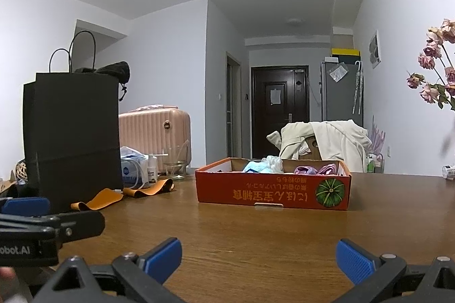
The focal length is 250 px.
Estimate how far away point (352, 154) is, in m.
1.31
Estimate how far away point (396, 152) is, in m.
1.76
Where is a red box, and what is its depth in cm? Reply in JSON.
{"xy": [222, 182], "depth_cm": 52.5}
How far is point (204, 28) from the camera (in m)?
2.73
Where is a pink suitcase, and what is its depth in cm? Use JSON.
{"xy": [152, 128], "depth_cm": 81.9}
